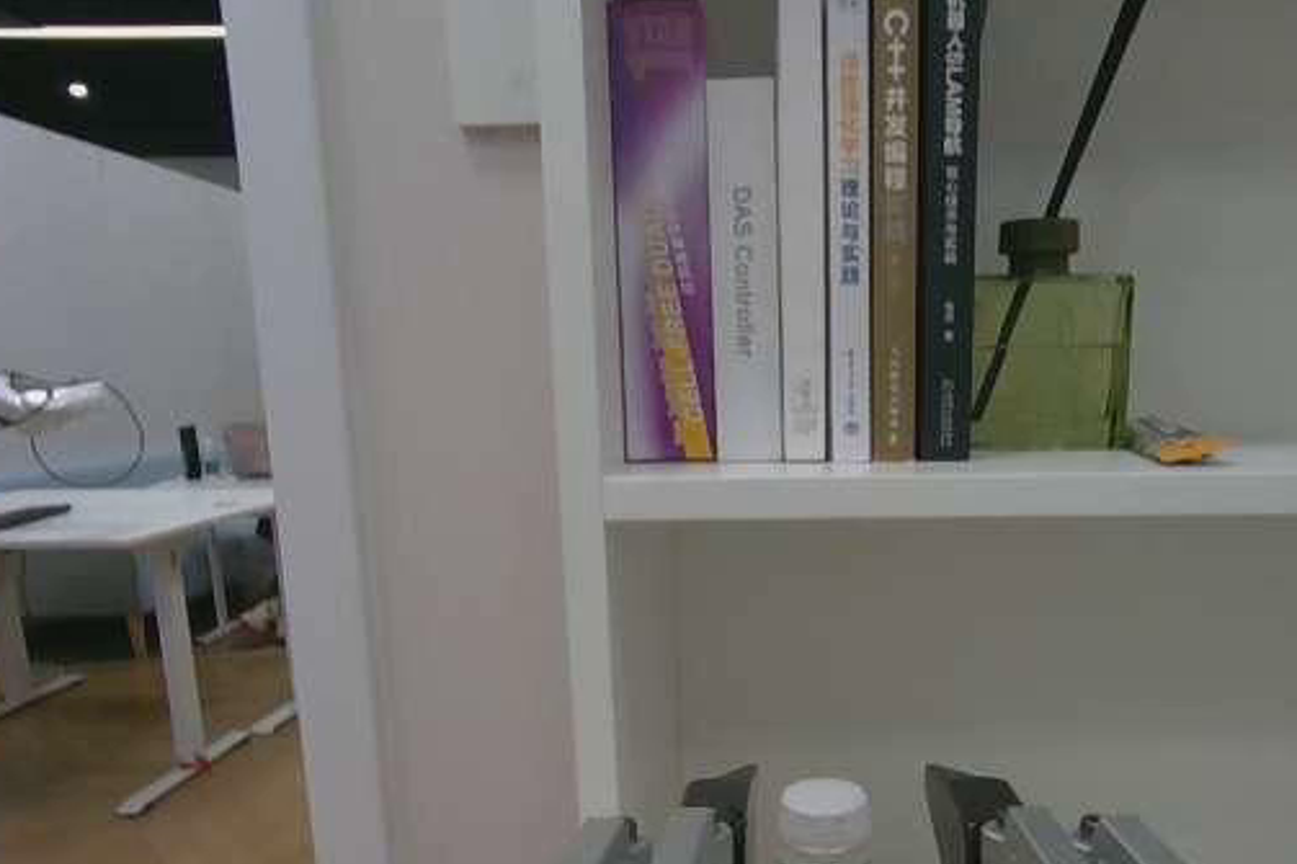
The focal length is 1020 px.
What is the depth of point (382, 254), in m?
0.645
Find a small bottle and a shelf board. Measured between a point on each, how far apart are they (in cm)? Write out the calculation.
Small bottle: at (821, 813), depth ~ 43.8 cm
Shelf board: at (1267, 478), depth ~ 42.0 cm
Offset across the image ~ 23.4 cm
Depth offset = 43.8 - 42.0 = 1.8 cm
Straight-line distance = sqrt(offset across the image**2 + depth offset**2) = sqrt(23.4**2 + 1.8**2) = 23.5 cm
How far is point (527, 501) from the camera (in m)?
0.674
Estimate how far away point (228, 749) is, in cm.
301.2
